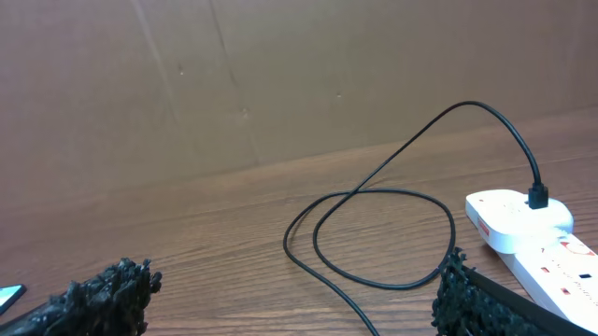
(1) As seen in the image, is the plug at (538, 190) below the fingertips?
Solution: no
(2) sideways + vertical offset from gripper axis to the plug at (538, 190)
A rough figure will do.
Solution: right: 22 centimeters; down: 6 centimeters
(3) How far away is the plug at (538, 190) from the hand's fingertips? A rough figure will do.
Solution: 28 centimeters
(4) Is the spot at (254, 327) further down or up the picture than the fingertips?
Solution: down
